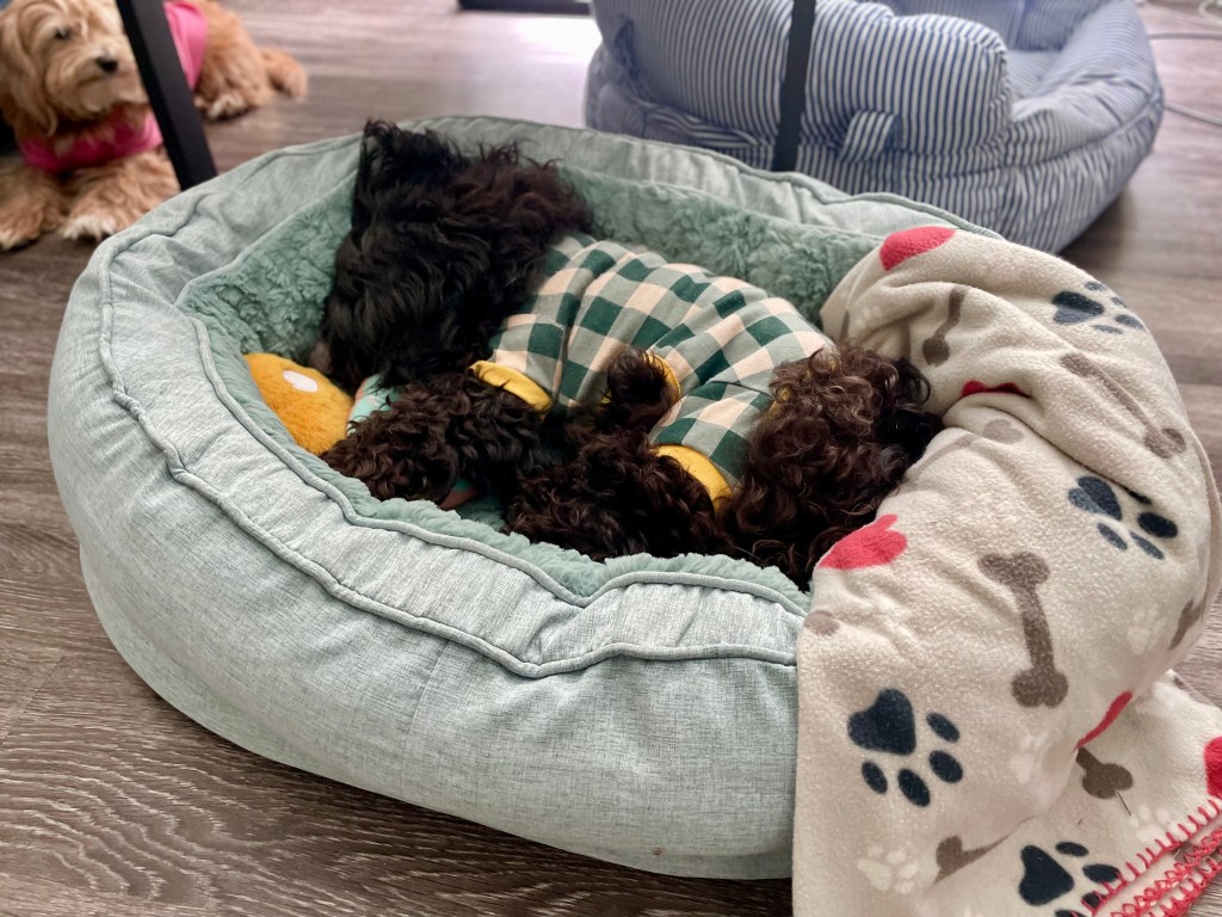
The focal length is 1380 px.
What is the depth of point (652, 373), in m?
1.095
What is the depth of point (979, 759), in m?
0.885
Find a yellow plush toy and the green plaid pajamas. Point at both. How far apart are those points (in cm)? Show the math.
Yellow plush toy: pixel (302, 400), depth ≈ 118.2 cm
Green plaid pajamas: pixel (659, 324), depth ≈ 113.8 cm
Offset across the image ≈ 31.1 cm
Depth offset = 118.2 - 113.8 = 4.4 cm
Straight-line distance = √(offset across the image² + depth offset²) = √(31.1² + 4.4²) = 31.4 cm
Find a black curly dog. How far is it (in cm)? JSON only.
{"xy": [596, 455], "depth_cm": 107.6}
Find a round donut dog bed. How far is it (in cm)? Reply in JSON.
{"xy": [423, 580], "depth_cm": 95.9}
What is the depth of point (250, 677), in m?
0.946
